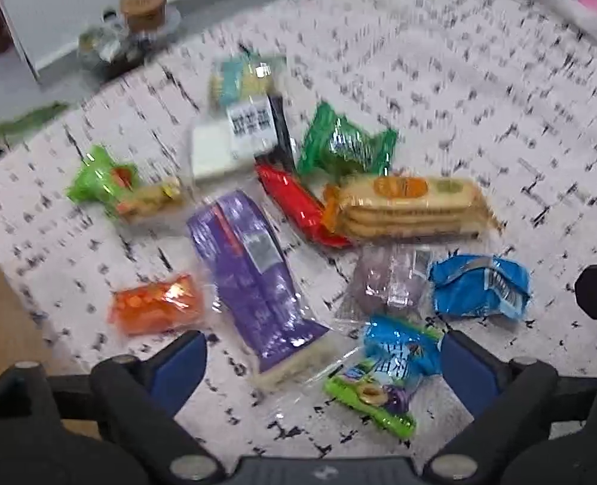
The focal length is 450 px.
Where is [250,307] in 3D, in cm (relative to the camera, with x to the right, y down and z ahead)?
(-2.5, 3.3, 22.6)

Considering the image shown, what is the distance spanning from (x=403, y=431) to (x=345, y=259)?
0.361 ft

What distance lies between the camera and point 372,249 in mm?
245

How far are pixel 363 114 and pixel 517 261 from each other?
15.6 centimetres

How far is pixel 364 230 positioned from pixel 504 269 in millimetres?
83

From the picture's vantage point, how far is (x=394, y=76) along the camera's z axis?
0.34 m

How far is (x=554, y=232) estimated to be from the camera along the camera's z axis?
0.26 meters

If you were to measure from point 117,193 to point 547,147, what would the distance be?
0.31m

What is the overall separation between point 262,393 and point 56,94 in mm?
1231

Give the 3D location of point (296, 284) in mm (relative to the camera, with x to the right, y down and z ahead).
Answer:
(-1, 24, 255)

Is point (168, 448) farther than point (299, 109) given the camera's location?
No

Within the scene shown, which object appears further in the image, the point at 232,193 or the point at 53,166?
the point at 53,166

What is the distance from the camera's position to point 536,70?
0.34 meters

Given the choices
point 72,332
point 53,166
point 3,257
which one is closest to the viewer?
point 72,332

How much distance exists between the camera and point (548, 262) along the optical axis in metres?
0.25

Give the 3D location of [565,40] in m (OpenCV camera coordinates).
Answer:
(0.254, -0.194, 0.339)

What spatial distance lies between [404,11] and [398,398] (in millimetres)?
364

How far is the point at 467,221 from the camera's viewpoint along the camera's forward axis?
0.25 metres

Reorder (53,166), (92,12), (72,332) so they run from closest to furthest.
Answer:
(72,332) < (53,166) < (92,12)

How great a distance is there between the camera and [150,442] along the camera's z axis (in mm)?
66

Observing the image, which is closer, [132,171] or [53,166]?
[132,171]

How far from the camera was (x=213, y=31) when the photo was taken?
1.286 feet

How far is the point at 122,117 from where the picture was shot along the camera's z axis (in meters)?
0.33
